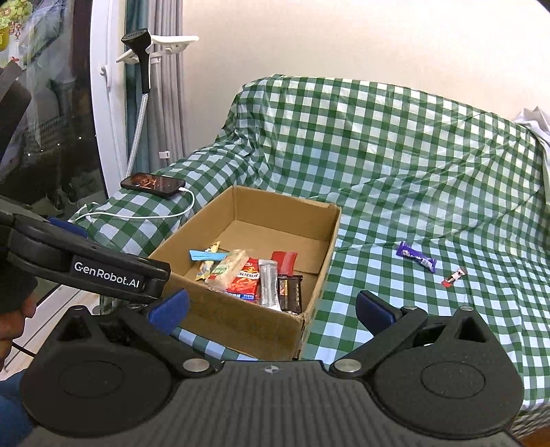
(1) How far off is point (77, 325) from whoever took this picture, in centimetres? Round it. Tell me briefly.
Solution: Point (77, 325) appears at a camera distance of 7cm.
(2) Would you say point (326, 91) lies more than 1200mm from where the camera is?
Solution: No
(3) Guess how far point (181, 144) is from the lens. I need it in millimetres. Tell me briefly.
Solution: Point (181, 144) is at a depth of 1163mm.
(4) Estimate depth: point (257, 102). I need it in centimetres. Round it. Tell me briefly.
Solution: The estimated depth of point (257, 102) from the camera is 82cm.
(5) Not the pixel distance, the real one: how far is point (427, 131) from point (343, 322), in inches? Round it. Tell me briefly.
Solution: The distance separating point (427, 131) and point (343, 322) is roughly 26in.
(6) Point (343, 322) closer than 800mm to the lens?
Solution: Yes
